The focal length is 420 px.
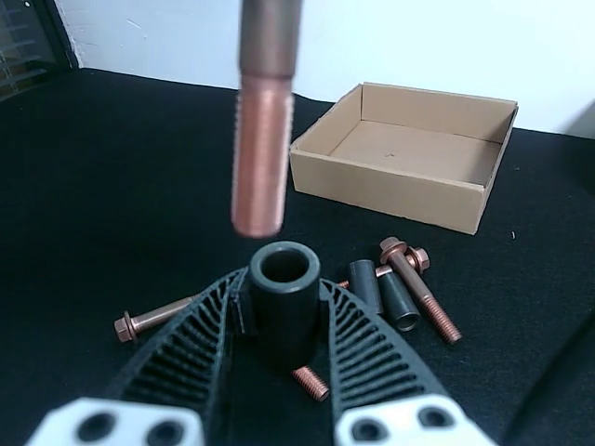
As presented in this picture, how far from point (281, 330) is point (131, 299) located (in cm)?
20.3

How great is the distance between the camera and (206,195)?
373 mm

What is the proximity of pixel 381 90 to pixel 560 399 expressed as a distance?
1.023 ft

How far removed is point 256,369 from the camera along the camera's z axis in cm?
23.6

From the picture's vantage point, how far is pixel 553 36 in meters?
0.37

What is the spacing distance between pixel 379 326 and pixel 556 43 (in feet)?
1.24

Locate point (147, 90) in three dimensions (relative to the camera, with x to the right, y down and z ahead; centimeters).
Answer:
(-22.2, -18.3, 58.1)

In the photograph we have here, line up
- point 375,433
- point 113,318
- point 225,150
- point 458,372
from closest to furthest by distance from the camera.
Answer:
point 375,433 → point 458,372 → point 113,318 → point 225,150

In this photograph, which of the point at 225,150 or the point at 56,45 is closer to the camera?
the point at 225,150

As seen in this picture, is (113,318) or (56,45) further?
(56,45)

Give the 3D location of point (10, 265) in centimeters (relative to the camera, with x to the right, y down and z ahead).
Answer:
(-22.6, 3.2, 31.9)

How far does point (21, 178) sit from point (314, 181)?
301mm

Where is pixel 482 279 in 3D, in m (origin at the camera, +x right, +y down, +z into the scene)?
(0.114, 0.036, 0.274)

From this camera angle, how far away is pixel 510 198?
0.34 meters

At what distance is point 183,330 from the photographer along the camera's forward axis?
10.1 centimetres

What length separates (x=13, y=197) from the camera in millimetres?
393

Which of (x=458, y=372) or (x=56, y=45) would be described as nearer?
(x=458, y=372)

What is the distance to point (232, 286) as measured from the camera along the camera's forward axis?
0.12 m

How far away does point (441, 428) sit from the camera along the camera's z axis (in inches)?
2.96

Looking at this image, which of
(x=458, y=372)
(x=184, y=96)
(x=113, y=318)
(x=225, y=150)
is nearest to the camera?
(x=458, y=372)

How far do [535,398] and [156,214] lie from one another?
0.981 feet

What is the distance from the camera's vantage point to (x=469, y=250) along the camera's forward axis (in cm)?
29.5

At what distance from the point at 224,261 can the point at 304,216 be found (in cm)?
7.4
